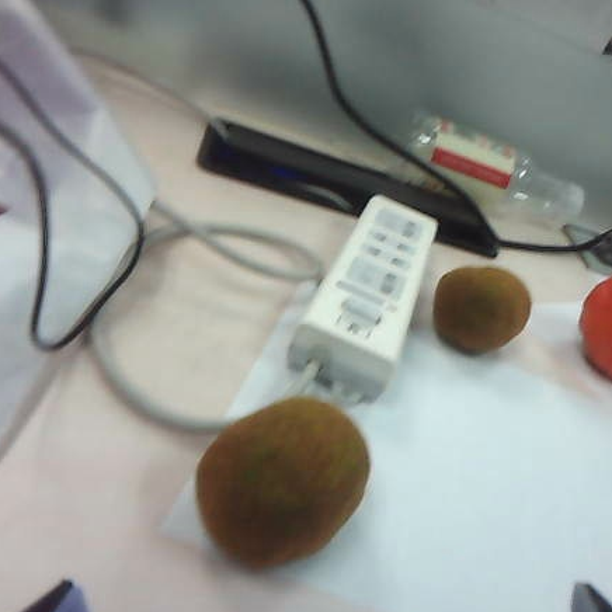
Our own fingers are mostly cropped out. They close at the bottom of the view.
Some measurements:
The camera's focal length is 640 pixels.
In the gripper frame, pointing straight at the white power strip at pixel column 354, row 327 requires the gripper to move down.
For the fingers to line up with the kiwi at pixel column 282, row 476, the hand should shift 0.029 meters to the left.
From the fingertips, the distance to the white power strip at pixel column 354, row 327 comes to 0.244 meters.
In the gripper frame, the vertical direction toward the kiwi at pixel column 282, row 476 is down.
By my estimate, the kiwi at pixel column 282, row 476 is 0.226 meters from the camera.
